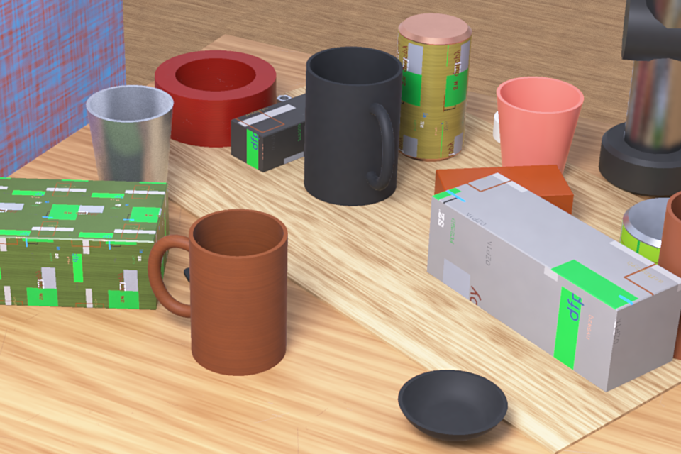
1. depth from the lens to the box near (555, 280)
1.14 m
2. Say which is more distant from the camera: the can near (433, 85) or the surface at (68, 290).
The can near (433, 85)
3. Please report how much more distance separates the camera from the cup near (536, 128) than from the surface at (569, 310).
0.22 m
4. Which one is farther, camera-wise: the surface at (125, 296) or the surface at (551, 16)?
The surface at (551, 16)
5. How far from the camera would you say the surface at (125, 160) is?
1.27 m
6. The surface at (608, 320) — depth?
1.10 m
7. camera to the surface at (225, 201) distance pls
1.36 m
